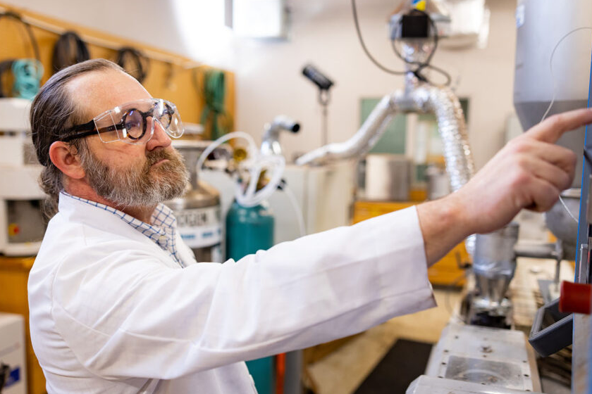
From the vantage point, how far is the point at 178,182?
102 cm

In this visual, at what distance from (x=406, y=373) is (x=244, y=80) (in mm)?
3891

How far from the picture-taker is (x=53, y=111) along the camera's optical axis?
3.31 feet

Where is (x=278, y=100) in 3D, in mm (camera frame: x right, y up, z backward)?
(-194, 1087, -5778)

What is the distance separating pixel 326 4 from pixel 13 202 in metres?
4.15

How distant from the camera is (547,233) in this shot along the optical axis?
2183 mm

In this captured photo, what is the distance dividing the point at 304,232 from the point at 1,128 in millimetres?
1554

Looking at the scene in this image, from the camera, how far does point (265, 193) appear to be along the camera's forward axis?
209 centimetres

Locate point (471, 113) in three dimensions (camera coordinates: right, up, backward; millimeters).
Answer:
(1723, 821, -5090)

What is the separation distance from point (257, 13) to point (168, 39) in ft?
3.40

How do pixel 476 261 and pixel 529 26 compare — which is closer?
pixel 529 26

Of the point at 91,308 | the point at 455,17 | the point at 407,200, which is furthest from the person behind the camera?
the point at 407,200

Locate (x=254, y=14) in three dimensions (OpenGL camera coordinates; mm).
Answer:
(-424, 1877, -5293)

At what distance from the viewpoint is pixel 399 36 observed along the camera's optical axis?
183 centimetres

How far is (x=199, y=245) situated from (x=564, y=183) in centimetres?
180

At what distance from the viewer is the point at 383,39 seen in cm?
530

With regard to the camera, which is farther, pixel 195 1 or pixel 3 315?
pixel 195 1

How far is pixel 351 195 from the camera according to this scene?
3381mm

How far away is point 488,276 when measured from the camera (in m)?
1.42

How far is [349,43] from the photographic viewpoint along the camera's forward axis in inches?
215

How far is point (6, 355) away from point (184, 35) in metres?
3.57

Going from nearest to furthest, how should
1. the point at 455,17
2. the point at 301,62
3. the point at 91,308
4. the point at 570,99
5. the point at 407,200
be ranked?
1. the point at 91,308
2. the point at 570,99
3. the point at 455,17
4. the point at 407,200
5. the point at 301,62

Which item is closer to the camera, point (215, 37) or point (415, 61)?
point (415, 61)
